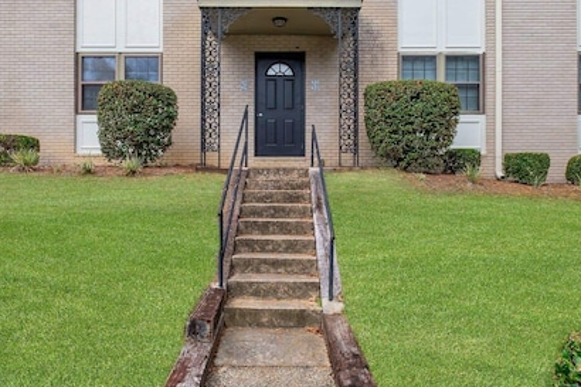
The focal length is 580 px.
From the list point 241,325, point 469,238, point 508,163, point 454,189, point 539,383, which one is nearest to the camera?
point 539,383

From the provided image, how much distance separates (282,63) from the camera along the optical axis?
42.1 feet

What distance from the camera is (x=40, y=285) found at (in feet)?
17.4

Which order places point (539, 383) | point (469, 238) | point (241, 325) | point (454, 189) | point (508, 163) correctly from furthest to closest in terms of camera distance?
point (508, 163), point (454, 189), point (469, 238), point (241, 325), point (539, 383)

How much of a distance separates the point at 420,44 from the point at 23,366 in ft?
36.2

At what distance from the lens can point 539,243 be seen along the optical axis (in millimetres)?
7096

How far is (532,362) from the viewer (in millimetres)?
4285

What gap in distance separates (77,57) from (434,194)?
8400mm

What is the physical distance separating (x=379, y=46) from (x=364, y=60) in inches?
17.7

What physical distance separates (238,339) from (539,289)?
2885 mm

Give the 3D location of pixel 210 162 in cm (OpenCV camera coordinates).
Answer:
(-174, -68, 1247)

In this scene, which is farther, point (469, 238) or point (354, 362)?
point (469, 238)

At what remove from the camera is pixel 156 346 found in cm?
435

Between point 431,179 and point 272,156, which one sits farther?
point 272,156

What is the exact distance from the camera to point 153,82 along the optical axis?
1147 cm

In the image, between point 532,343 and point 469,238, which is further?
point 469,238

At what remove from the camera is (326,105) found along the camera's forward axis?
42.2 feet

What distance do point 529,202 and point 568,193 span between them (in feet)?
4.93

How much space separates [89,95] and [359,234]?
8.21 m

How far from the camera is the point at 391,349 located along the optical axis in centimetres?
446

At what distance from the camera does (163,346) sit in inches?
172

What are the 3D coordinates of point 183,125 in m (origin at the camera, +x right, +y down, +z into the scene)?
(-2.36, -1.50, 12.65)

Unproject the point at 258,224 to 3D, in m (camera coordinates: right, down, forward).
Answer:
(-0.40, 0.38, 7.16)
